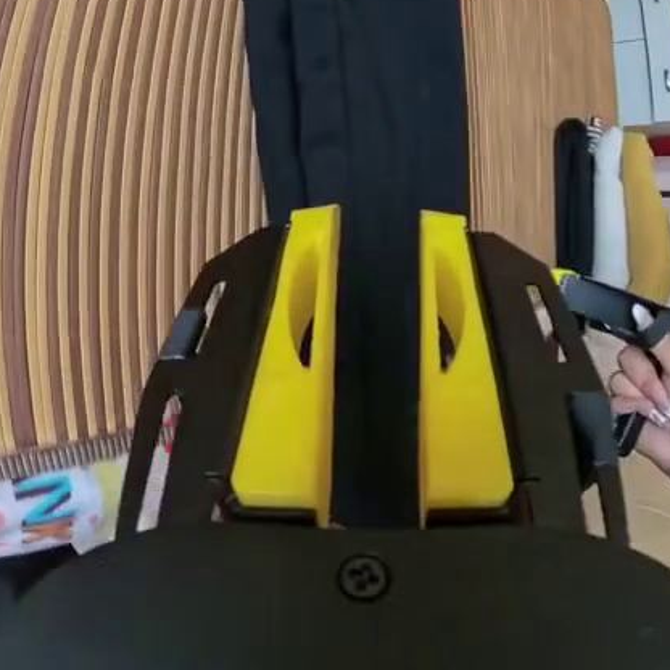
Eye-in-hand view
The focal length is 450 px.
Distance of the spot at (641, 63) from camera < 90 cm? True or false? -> false
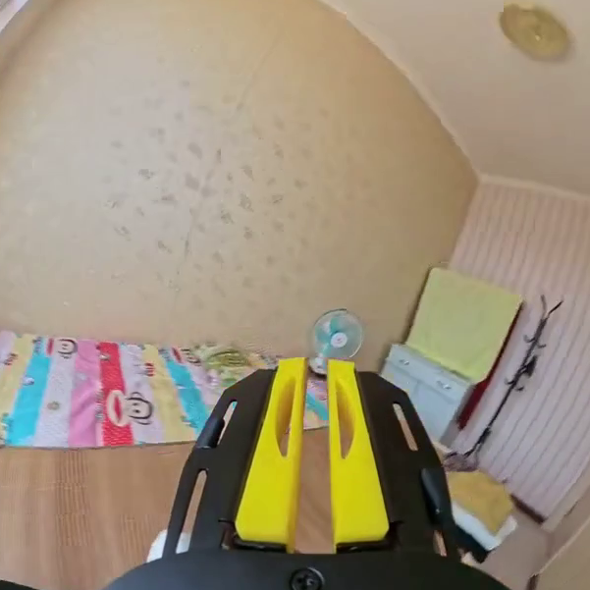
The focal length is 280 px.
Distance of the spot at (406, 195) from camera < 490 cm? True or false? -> true
